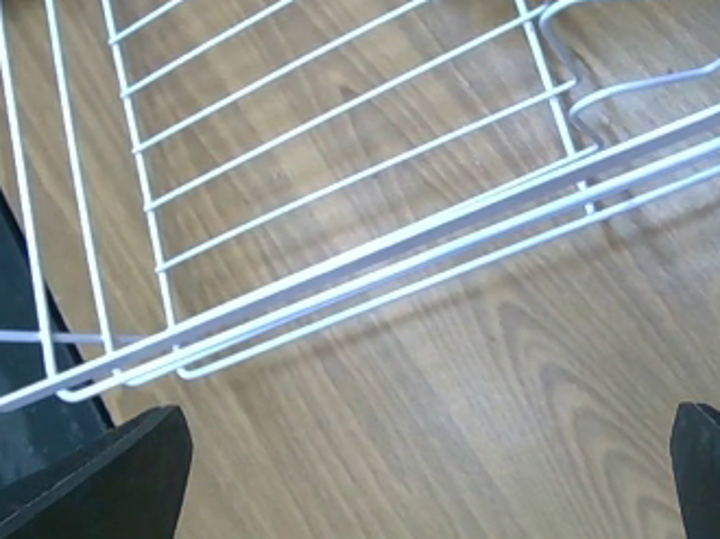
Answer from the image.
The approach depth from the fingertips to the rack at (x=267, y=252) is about 185 millimeters.
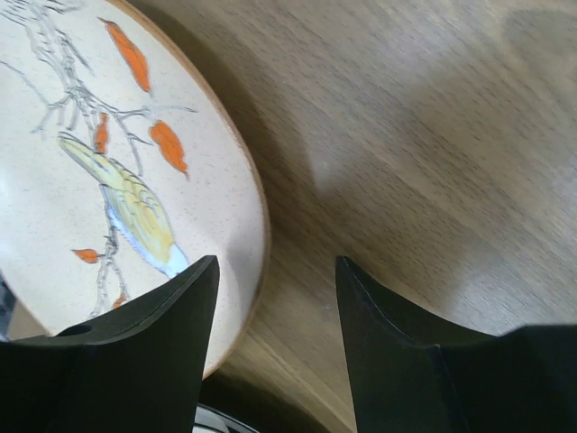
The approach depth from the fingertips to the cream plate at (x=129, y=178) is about 49 millimeters.
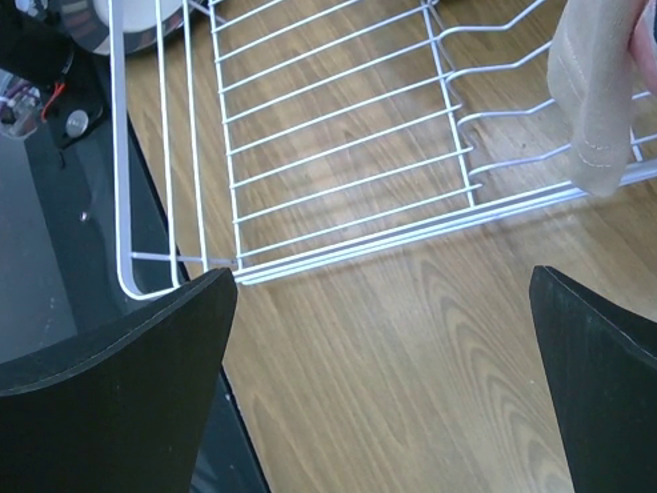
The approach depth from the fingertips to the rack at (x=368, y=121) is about 241 millimeters.
